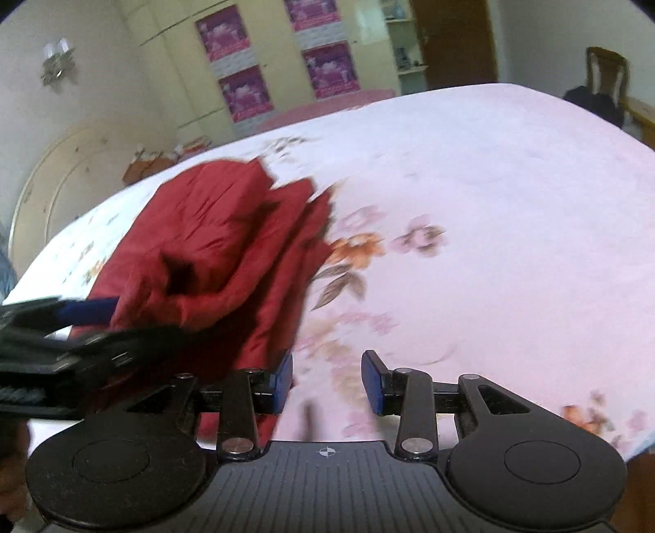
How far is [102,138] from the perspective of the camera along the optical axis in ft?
4.65

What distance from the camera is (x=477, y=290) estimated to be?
0.21 metres

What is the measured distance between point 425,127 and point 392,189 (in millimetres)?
233

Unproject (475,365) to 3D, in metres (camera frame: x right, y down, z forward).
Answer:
(0.095, 0.052, 0.174)

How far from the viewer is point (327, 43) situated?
180.2 centimetres

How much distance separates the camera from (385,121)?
0.55 m

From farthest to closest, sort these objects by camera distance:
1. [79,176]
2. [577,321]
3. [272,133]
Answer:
1. [79,176]
2. [272,133]
3. [577,321]

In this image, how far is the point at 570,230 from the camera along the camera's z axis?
223 mm

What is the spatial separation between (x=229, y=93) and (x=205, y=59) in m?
0.38

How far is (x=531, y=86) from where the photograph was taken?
72.47 inches

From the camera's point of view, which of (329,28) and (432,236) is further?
(329,28)

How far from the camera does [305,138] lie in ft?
1.93

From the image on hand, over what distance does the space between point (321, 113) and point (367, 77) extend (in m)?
0.81

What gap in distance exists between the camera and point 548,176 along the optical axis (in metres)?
0.29

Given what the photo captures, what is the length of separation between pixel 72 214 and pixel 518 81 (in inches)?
144.39

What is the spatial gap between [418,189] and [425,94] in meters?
0.52

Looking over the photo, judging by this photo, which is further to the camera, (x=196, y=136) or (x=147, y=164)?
(x=196, y=136)

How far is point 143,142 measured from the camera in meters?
1.83

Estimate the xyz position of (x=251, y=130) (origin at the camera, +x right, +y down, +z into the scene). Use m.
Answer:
(-0.641, -1.290, 2.290)

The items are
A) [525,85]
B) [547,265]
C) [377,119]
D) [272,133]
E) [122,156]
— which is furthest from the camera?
[525,85]

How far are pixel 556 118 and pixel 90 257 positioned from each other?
1.02 metres

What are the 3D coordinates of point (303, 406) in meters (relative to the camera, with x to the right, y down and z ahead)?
(-0.016, 0.081, 0.190)

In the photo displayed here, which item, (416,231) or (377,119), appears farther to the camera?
(377,119)
